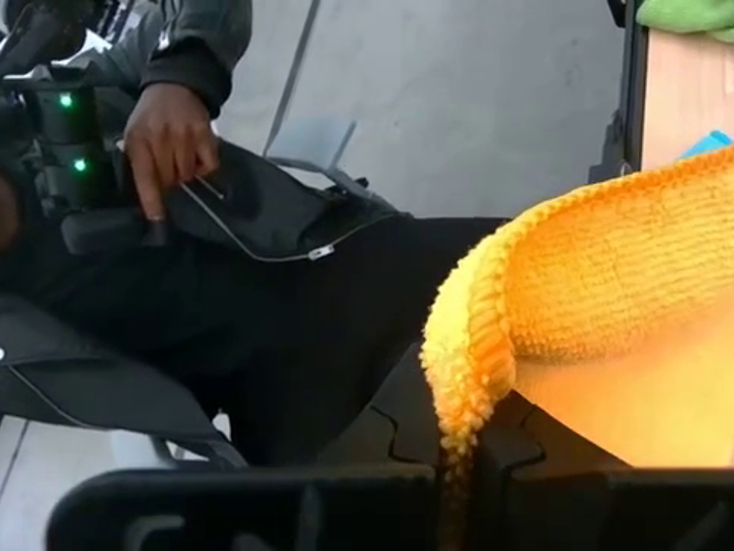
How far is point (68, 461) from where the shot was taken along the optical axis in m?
2.54

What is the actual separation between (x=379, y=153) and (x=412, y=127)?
16.4 centimetres

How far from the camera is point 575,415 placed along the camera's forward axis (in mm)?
117

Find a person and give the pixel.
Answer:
[141, 169]

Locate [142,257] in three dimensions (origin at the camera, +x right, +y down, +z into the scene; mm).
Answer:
(-299, -24, 684)

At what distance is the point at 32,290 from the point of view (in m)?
0.62

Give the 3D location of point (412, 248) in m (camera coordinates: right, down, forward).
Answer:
(0.067, -0.039, 0.722)

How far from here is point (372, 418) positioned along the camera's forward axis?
71mm

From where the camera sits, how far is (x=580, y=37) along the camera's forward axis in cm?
153.4

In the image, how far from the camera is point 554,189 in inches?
55.84

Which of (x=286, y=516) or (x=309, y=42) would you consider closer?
(x=286, y=516)

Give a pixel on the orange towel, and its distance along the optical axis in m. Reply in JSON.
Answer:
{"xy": [450, 436], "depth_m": 0.072}

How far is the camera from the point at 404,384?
83mm

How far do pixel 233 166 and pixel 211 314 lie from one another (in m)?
0.23

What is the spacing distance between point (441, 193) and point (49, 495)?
8.042ft

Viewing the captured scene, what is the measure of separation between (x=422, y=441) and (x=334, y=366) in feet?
2.25

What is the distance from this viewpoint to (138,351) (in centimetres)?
69.8

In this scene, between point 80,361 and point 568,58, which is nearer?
point 80,361

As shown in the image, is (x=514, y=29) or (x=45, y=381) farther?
(x=514, y=29)
